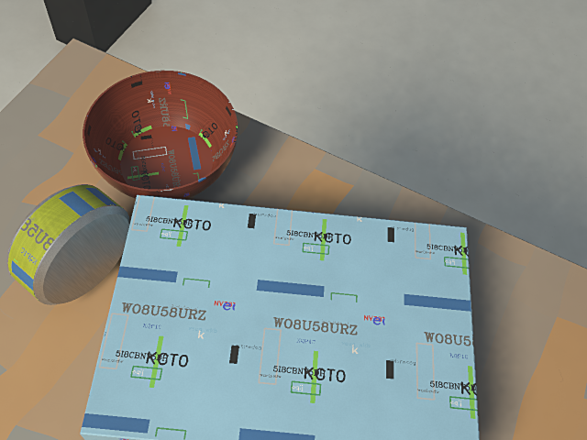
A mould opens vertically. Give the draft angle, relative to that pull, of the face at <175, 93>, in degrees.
about 22 degrees
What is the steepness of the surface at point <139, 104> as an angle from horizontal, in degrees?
about 63 degrees
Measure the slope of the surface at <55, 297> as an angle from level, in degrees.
about 90 degrees
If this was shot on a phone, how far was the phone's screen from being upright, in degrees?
about 59 degrees
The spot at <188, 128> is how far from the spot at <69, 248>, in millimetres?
about 175 mm
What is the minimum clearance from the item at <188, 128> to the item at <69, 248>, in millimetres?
about 11 mm
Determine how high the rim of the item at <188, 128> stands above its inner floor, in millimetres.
about 45 mm
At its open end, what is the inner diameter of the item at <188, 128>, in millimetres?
about 115 mm
